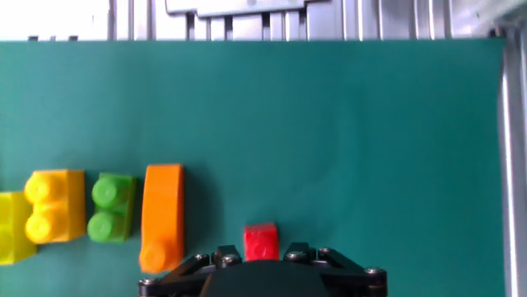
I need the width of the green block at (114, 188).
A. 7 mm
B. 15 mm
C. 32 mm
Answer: C.
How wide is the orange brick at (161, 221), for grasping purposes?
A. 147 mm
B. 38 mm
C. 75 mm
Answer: B.
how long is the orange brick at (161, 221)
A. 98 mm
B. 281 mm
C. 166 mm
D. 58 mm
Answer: A.
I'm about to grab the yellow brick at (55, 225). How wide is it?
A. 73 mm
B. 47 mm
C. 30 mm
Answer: B.
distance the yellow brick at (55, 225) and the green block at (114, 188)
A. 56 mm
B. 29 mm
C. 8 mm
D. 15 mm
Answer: A.
